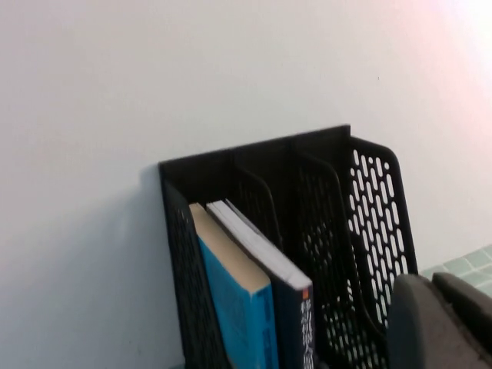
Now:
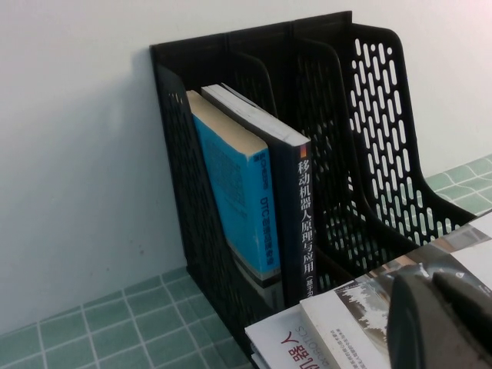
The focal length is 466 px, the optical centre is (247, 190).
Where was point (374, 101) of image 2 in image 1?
[372, 208]
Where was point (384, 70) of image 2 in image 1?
[382, 182]
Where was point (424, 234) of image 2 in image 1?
hidden
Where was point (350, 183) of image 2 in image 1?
[349, 293]
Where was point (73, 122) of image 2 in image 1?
[82, 232]
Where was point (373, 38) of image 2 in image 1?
[370, 151]
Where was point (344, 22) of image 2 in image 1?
[342, 135]
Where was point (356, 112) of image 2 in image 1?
[355, 215]
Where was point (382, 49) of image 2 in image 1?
[379, 163]
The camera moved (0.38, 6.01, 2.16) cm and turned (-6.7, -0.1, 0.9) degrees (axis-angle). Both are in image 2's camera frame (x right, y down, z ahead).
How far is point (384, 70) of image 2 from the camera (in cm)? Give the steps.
Same point in image 1: (382, 182)
Lens distortion: small
Without the rotation = (382, 182) rotated by (6.7, 0.1, -0.9) degrees = (384, 125)
Shift in y = 125 − 70 = 55 px
Pixels from centre = 125 − 190 = -65 px
Depth = (focal length × move down − pixels from centre × move ahead) / shift = (466 × 6.01 − (-65) × 2.16) / 55 = (2800.66 − (-140.4)) / 55 = 2941.06 / 55 = 53.5 cm
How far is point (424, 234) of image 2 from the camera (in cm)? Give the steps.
Same point in image 1: hidden, so can't triangulate
Estimated depth ≈ 56.0 cm
